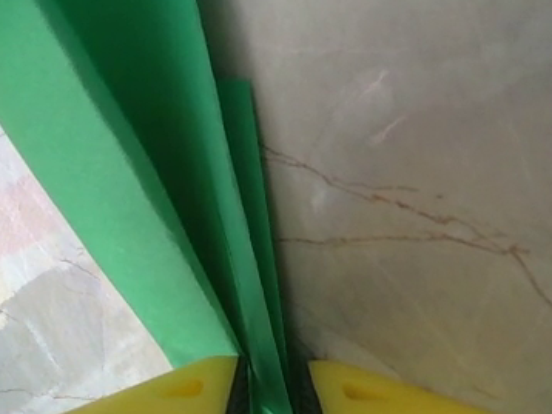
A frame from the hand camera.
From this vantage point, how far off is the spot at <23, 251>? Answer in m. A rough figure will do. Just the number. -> 0.17
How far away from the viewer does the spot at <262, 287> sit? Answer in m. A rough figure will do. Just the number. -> 0.09
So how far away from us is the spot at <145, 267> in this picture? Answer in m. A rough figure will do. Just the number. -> 0.09
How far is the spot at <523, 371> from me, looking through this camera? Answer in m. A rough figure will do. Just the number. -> 0.07
